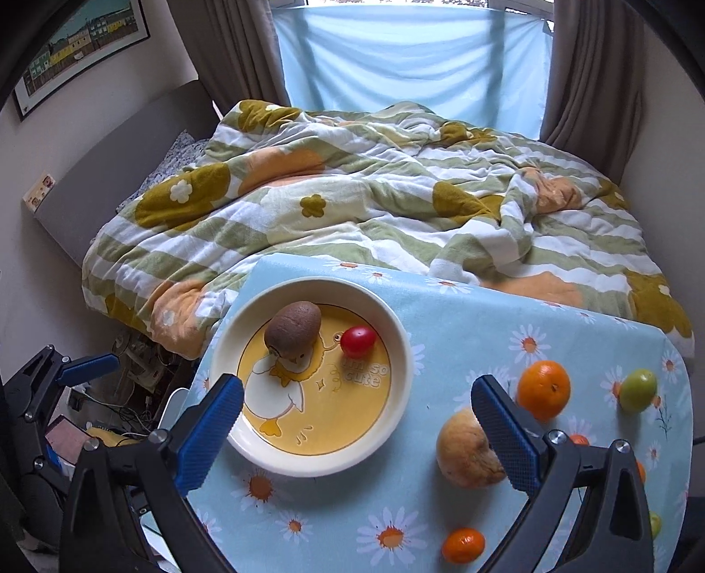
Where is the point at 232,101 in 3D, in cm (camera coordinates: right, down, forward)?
(-62.9, -98.5, 110.9)

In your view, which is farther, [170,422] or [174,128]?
[174,128]

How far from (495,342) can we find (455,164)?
2.340ft

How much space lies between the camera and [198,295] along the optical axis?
60.9 centimetres

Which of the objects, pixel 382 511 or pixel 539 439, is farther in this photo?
pixel 382 511

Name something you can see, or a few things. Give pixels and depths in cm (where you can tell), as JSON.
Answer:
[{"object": "yellowish apple", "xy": [464, 452], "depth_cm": 15.7}, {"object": "red cherry tomato", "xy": [357, 341], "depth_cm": 25.4}, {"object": "striped flower quilt", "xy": [354, 209], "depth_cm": 65.9}, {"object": "green fruit", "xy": [637, 391]}, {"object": "cream plate", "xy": [402, 352], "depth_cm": 24.0}, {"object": "brown kiwi", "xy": [293, 327], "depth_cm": 25.7}]

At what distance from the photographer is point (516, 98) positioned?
3.016ft

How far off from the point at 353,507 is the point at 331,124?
0.968m

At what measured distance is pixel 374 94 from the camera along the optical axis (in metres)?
1.142

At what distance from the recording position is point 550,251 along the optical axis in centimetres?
54.8

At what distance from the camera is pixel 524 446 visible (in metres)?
0.062

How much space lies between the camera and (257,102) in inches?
33.30

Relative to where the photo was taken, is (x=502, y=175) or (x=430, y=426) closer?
(x=430, y=426)

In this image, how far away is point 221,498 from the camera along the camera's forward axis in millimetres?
196

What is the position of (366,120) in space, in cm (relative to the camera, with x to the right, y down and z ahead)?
(5.3, -66.5, 96.1)

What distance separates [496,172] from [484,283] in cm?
46.1

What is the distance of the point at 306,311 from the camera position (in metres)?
0.270

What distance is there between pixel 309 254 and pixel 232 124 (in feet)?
2.282
